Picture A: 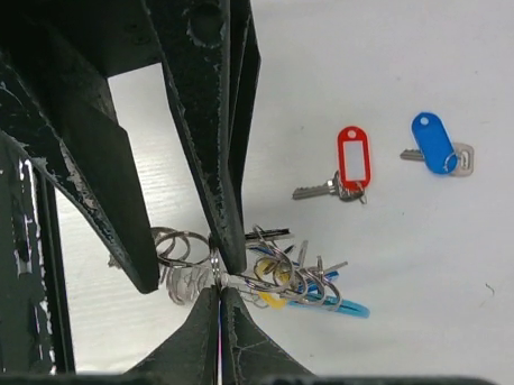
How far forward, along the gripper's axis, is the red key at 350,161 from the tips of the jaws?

16.9 centimetres.

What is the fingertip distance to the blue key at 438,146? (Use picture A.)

24.3 centimetres.

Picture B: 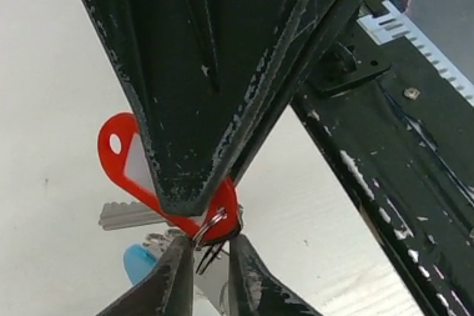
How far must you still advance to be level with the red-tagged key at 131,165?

0.9 centimetres.

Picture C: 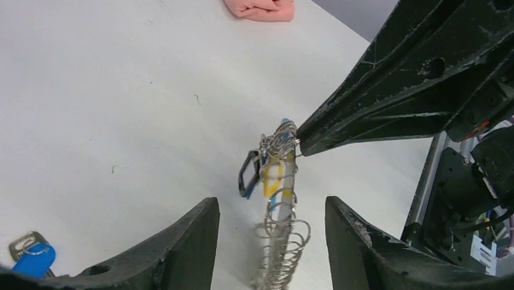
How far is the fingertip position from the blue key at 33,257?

22.9 centimetres.

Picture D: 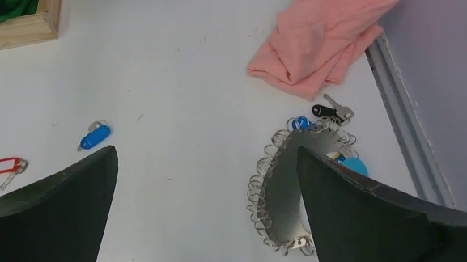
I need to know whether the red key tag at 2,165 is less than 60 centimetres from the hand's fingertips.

Yes.

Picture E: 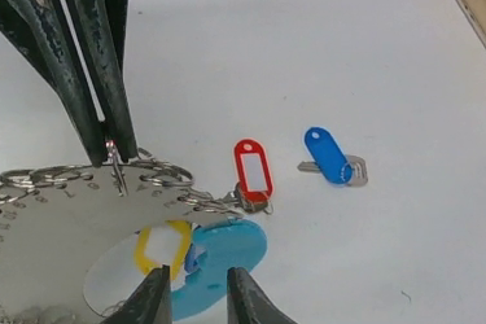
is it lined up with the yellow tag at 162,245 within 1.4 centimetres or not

No.

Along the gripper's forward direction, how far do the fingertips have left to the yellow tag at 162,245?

3.3 centimetres.

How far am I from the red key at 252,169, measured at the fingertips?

21.2 centimetres.

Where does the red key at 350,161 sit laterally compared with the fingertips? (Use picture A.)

Right: 9.3 centimetres.

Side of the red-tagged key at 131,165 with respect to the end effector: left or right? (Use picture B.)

Left.

